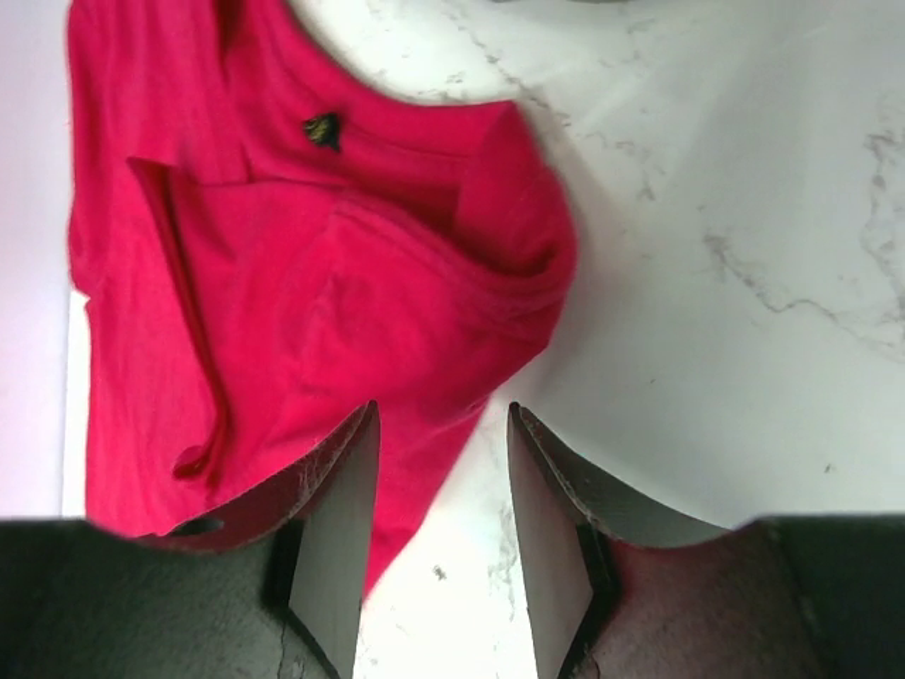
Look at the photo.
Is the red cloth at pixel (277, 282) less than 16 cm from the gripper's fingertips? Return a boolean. true
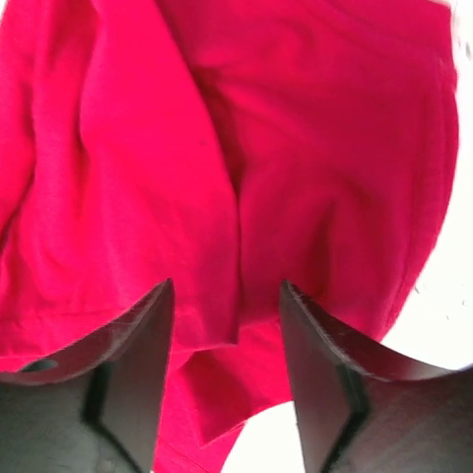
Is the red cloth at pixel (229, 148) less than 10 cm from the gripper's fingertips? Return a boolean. true
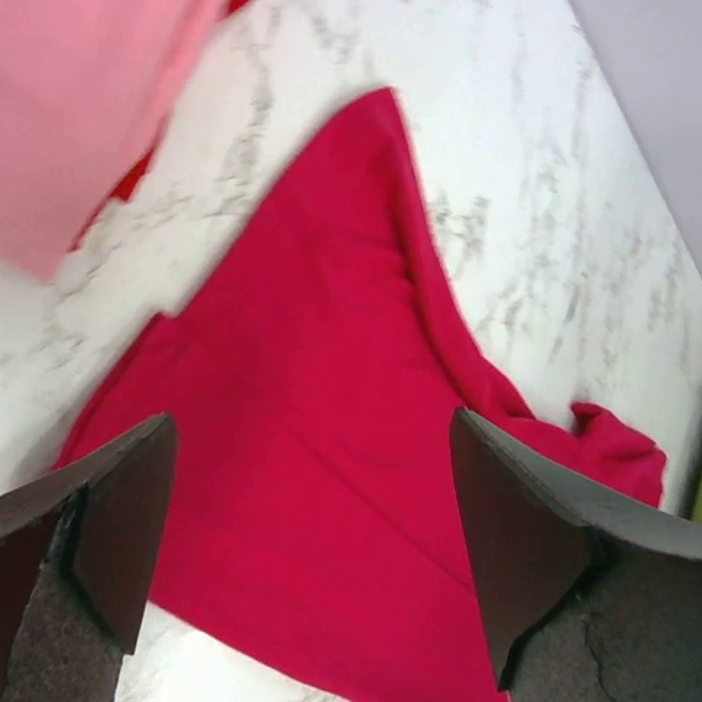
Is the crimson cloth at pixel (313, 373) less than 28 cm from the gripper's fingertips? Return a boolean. true
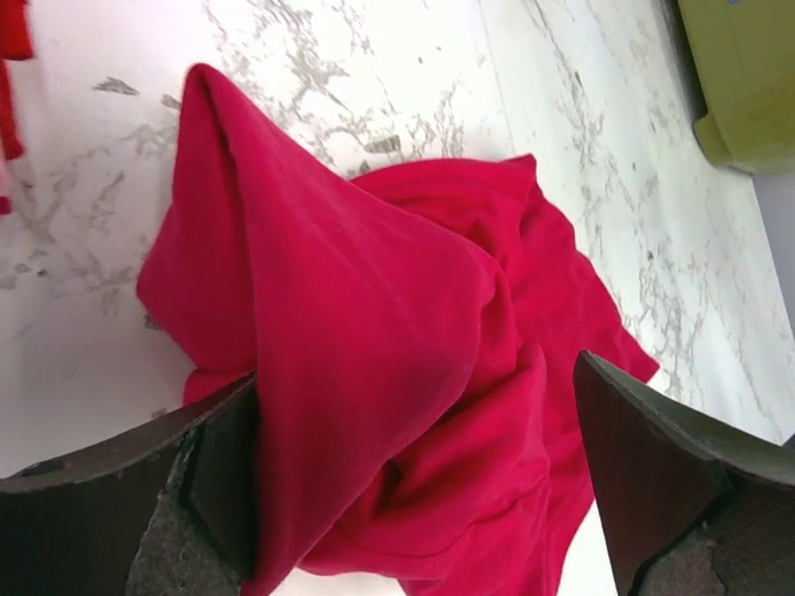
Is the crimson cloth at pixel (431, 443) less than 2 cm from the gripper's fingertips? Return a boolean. false
